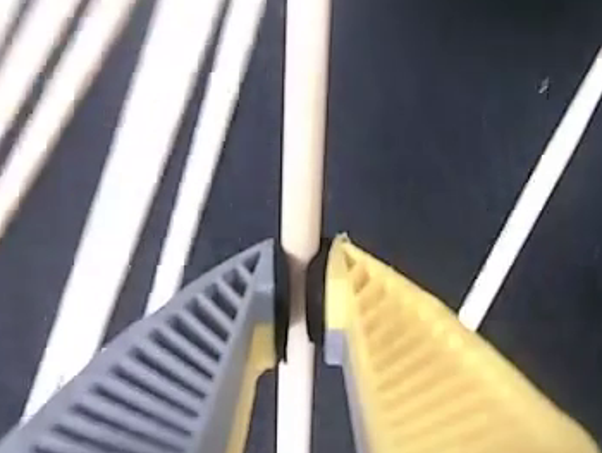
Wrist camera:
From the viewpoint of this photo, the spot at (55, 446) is 9.0 cm away.
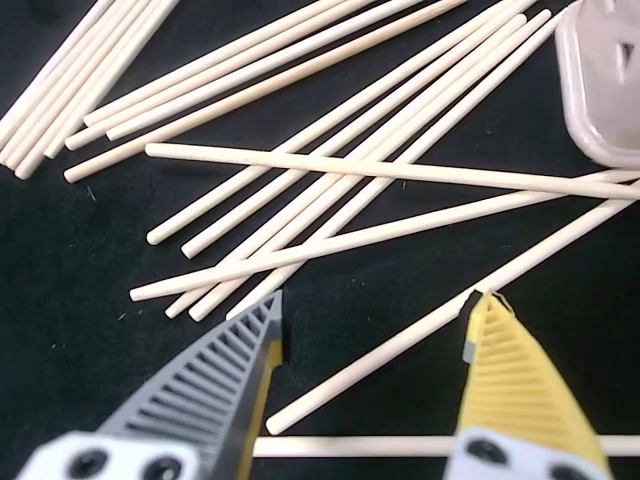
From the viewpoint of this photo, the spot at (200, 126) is 19.3 cm away.
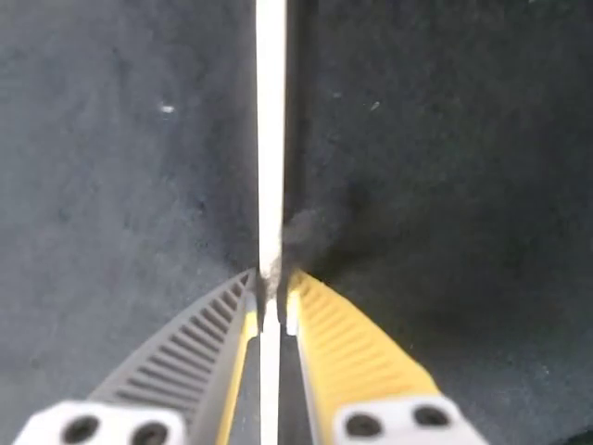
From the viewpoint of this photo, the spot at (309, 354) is 9.7 cm away.
